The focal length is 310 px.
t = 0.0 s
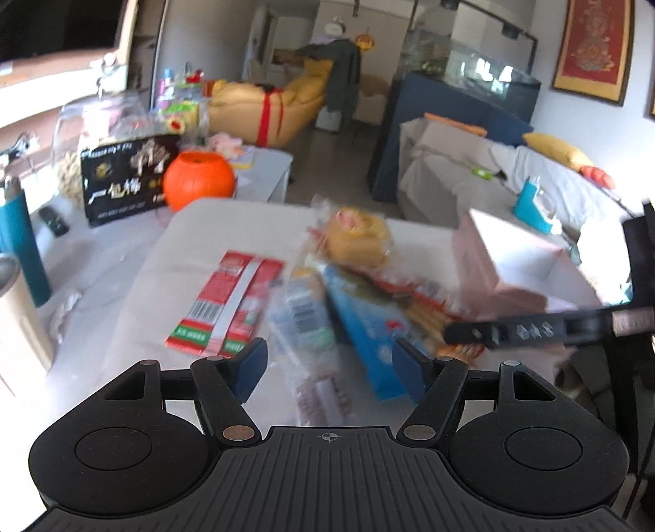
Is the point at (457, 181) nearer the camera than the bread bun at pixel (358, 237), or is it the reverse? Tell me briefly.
The bread bun at pixel (358, 237) is closer to the camera.
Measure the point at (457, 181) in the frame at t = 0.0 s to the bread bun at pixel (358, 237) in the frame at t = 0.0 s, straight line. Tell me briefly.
Roughly 1.14 m in a straight line.
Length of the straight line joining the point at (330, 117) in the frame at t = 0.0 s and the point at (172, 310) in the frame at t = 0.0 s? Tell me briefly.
Roughly 3.96 m.
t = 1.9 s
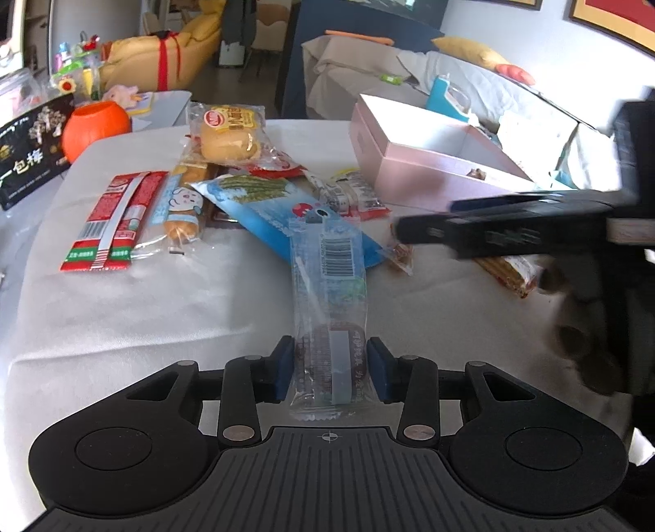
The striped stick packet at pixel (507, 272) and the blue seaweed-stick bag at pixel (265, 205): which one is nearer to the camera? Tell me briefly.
It looks like the blue seaweed-stick bag is nearer.
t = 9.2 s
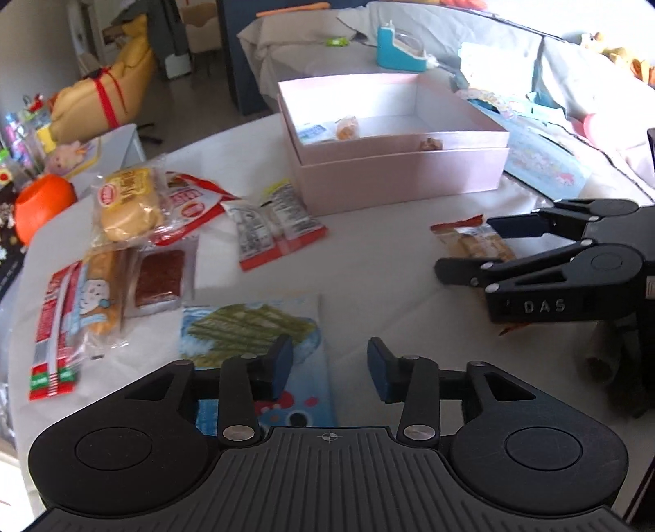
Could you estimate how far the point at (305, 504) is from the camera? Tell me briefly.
Maybe 0.04 m.
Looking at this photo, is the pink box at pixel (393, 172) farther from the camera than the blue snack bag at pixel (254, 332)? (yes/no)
yes
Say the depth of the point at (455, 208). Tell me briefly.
The point at (455, 208) sits about 0.25 m away.
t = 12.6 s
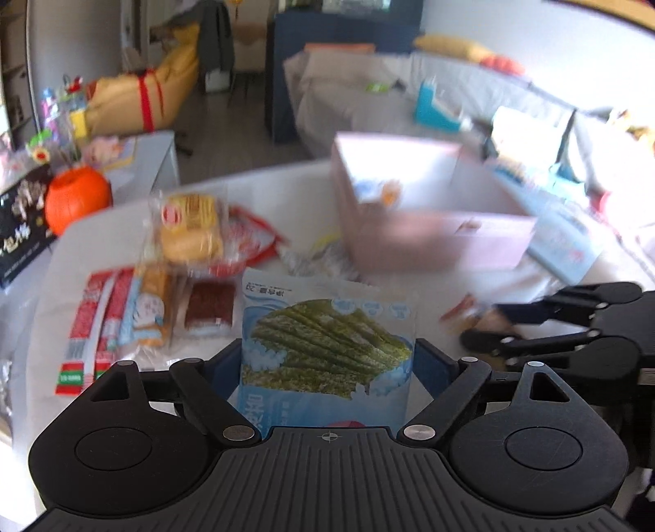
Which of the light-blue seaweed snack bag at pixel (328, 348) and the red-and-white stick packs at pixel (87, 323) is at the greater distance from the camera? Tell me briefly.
The red-and-white stick packs is more distant.
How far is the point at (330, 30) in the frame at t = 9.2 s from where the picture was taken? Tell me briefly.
Its depth is about 1.27 m.
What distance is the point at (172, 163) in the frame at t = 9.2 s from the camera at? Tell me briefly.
0.33 m.
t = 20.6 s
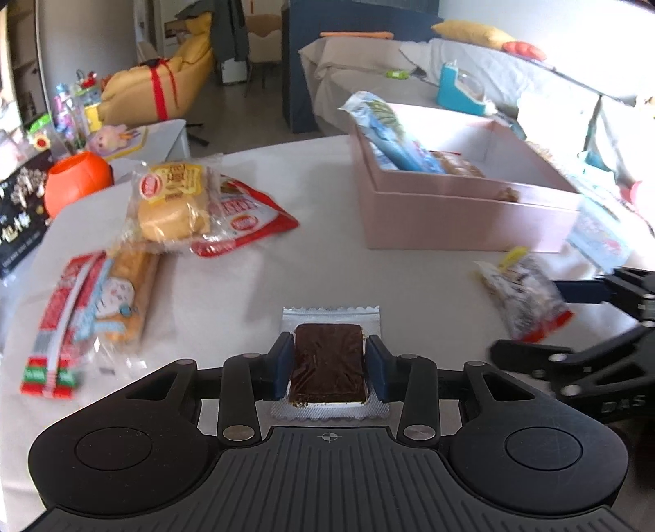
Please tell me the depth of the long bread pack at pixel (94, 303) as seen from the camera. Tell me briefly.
0.15 m, roughly.
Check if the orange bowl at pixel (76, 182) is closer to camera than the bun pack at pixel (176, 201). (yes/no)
no
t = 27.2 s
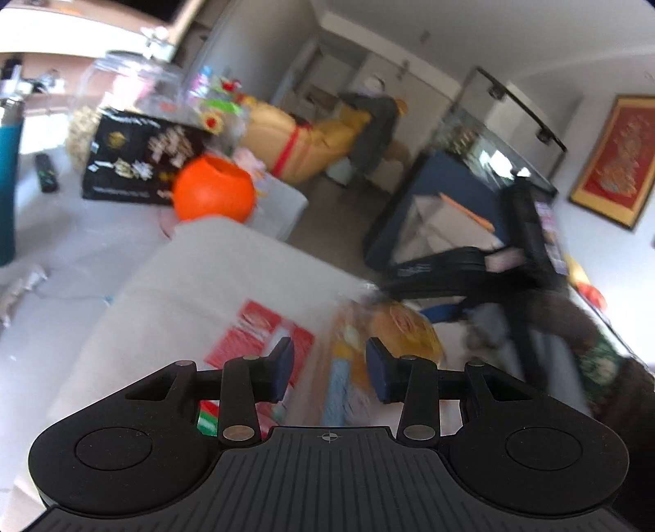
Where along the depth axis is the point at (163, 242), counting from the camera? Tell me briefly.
Roughly 0.44 m.
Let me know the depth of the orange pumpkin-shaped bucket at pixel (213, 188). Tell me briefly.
0.46 m.
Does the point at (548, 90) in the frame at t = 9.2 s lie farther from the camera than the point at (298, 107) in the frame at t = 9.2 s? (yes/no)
yes
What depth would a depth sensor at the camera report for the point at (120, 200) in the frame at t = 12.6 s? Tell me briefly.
Around 0.58 m.
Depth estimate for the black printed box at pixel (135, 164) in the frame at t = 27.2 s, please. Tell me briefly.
0.44 m or so.
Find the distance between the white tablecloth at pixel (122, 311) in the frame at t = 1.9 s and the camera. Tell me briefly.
It's roughly 0.16 m from the lens.
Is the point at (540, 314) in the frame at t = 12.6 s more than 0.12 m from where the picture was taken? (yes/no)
yes
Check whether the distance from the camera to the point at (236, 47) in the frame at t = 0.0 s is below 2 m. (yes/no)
no
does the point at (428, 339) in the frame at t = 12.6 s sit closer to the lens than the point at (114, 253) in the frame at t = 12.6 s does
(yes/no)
yes
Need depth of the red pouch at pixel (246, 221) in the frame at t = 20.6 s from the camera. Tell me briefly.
It's roughly 0.23 m from the lens.
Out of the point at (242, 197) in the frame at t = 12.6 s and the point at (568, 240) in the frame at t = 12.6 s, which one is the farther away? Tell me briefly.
the point at (568, 240) in the frame at t = 12.6 s
